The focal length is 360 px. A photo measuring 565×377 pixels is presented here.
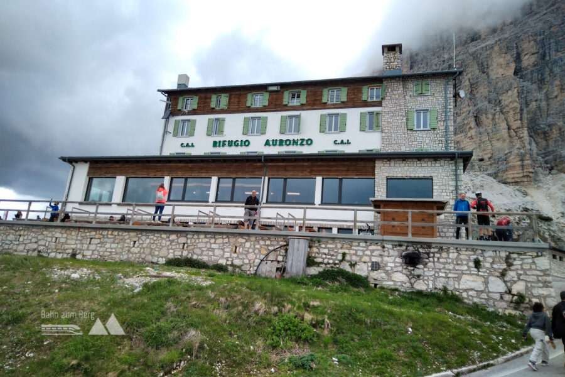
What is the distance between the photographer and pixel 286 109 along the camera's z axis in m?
28.4

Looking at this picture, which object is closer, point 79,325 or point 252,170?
point 79,325

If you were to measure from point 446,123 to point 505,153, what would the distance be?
148 ft

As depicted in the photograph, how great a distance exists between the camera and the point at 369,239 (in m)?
13.2

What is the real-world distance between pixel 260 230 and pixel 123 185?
1241 centimetres

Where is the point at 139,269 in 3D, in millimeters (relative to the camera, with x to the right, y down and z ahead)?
(-5090, 2885, 12945)

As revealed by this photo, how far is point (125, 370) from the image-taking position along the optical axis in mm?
7199

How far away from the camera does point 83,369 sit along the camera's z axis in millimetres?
7191

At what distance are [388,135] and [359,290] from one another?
16362 millimetres

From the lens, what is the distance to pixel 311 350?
321 inches

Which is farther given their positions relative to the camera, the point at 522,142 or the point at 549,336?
the point at 522,142

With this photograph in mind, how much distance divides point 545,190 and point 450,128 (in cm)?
4137

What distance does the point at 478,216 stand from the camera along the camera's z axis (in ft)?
44.8

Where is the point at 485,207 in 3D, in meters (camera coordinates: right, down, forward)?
(7.45, 0.70, 13.38)

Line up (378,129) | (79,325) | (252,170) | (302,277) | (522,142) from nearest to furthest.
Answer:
1. (79,325)
2. (302,277)
3. (252,170)
4. (378,129)
5. (522,142)

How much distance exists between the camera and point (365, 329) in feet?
29.7

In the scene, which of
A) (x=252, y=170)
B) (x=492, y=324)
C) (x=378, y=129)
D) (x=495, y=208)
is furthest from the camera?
(x=495, y=208)

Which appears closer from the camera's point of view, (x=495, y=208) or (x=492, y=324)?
(x=492, y=324)

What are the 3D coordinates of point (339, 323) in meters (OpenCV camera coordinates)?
(1.42, 3.37, 9.14)

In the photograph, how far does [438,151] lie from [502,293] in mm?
8511

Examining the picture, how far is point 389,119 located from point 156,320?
2208 cm

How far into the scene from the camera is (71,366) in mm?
7211

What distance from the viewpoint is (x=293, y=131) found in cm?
2775
